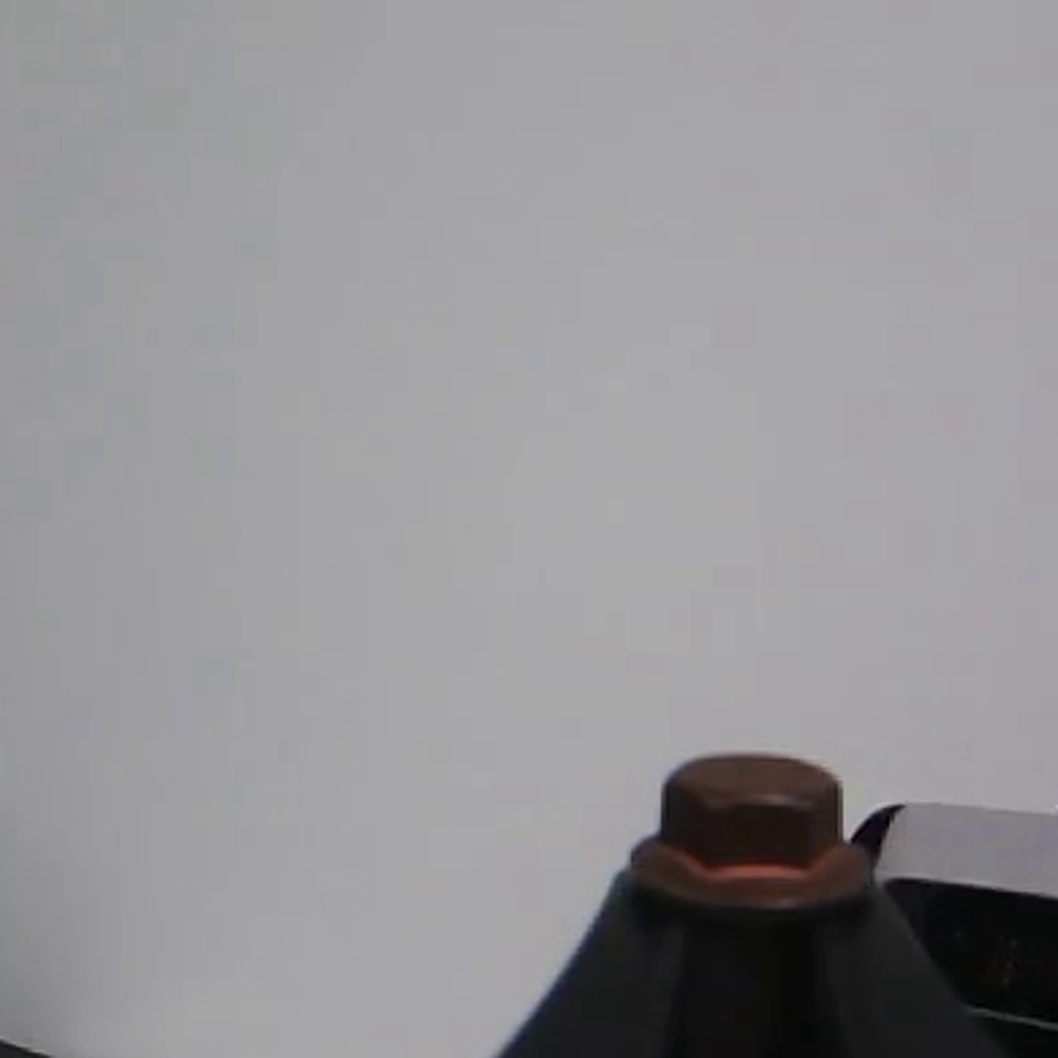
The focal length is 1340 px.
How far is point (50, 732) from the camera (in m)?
0.666
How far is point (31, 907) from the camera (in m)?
0.692
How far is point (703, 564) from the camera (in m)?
0.586
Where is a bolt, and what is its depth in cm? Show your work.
Location: (746, 814)
Opposite edges: (662, 810), (841, 810)
Size in pixels = 841 - 662 = 179 px
Physical size ≈ 1.5 cm
Depth = focal length · physical size / size in pixels = 1340 · 1.5 / 179 = 11.2 cm
